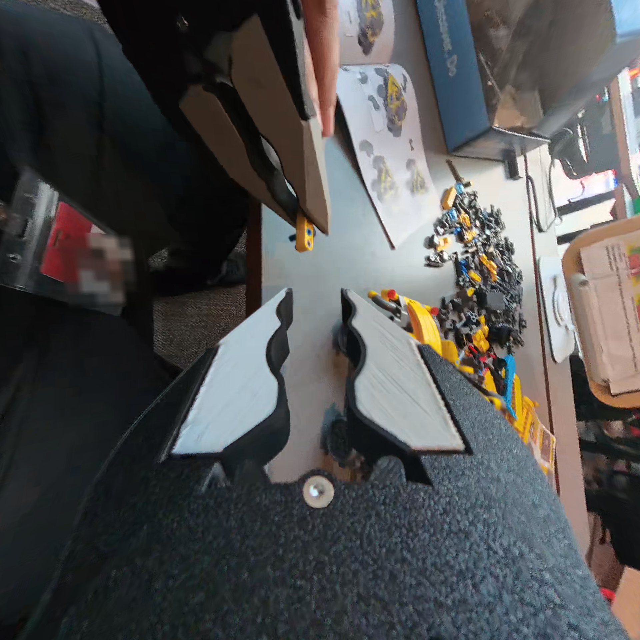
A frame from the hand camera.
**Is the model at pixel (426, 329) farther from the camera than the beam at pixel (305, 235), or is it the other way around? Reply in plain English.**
That's the model.

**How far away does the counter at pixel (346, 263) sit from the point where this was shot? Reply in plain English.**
I'd say 24.7 cm.

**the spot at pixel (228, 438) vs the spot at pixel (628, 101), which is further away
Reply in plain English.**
The farther one is the spot at pixel (628, 101).

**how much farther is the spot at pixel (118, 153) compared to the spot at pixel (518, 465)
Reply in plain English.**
It's 18.8 cm deeper.

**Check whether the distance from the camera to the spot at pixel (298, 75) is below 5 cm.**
No

